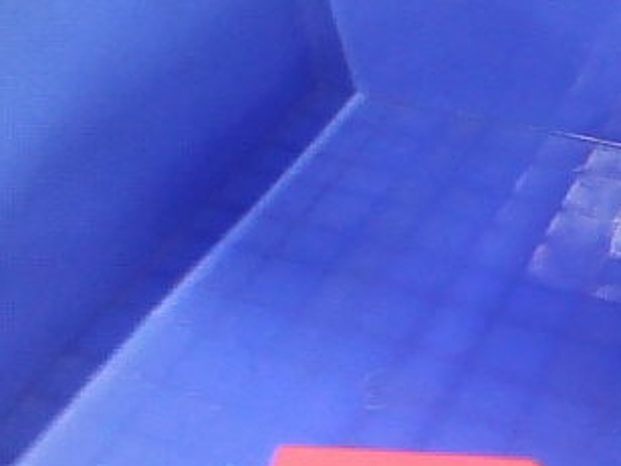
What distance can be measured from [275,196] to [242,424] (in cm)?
16.3

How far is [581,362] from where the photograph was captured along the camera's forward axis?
1.437 ft

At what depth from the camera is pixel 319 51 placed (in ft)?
2.027

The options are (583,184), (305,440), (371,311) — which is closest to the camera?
(305,440)

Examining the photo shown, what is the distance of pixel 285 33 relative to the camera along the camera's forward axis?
1.948 ft

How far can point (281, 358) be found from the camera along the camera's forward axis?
0.468 meters

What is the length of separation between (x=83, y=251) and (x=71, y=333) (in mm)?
41

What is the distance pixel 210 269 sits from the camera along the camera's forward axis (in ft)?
1.721

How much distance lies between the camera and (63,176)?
468mm

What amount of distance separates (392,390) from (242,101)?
0.208 metres

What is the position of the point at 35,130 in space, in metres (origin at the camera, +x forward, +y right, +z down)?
(0.447, -0.117, -0.044)

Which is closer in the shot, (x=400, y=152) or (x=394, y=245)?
(x=394, y=245)

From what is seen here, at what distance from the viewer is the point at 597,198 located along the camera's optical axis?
52.0 centimetres

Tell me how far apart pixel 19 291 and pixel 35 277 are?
1.0cm

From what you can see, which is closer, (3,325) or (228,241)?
(3,325)

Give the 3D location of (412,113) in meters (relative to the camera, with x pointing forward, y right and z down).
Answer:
(0.607, 0.062, -0.072)

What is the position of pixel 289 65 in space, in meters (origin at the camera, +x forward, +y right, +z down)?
(0.603, -0.012, -0.099)

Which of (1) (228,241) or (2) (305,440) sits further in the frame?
(1) (228,241)

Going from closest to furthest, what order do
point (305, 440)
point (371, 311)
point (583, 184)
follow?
point (305, 440), point (371, 311), point (583, 184)

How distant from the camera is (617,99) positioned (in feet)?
1.773

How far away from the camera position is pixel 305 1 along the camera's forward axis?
59.8 cm

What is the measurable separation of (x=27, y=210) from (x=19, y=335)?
0.058m

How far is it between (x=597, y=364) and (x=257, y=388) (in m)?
0.154
